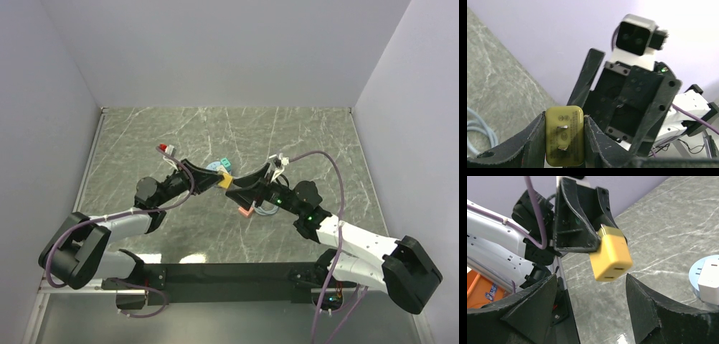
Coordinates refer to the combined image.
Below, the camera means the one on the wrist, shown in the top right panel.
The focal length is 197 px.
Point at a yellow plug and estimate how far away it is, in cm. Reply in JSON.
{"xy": [563, 145], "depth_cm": 12.6}
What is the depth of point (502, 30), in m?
0.727
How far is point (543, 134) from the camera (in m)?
0.111
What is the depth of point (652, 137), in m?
0.226
